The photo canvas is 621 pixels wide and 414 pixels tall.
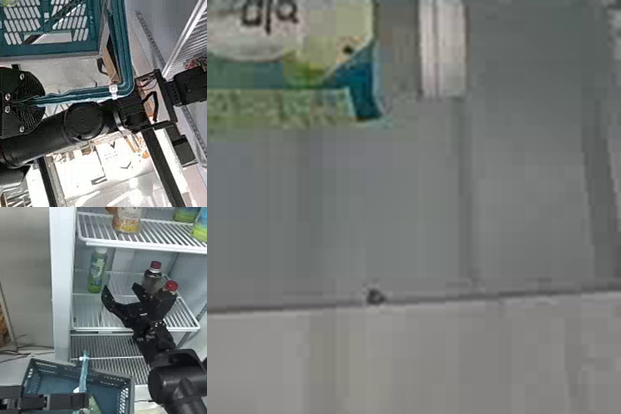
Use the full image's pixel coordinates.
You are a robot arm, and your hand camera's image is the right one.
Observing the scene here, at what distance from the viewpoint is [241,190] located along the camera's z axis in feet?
1.43

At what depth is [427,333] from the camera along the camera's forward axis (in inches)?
15.93

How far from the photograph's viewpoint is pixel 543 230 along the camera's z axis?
0.43 meters

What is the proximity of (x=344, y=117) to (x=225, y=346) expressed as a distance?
0.624 ft

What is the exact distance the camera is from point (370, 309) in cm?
40.9

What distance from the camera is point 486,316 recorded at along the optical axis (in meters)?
0.40

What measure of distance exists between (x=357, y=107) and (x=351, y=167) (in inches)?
6.71

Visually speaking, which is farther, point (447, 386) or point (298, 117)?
point (447, 386)

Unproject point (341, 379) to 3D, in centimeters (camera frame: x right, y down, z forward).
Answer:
(-3.9, 9.3, 40.3)

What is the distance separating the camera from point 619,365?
394 millimetres

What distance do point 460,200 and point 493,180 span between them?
23mm

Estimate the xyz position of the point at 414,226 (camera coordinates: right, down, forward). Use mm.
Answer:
(0, 11, 431)

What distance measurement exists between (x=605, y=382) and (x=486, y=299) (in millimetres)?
77

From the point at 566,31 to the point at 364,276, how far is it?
0.640 ft

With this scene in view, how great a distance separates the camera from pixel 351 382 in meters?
0.40

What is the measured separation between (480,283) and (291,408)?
0.408ft

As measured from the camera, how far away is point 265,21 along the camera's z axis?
0.823ft

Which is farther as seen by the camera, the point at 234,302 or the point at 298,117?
the point at 234,302

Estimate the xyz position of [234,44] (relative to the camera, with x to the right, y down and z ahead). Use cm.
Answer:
(-6.3, -5.8, 25.2)

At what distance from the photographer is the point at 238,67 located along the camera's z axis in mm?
255
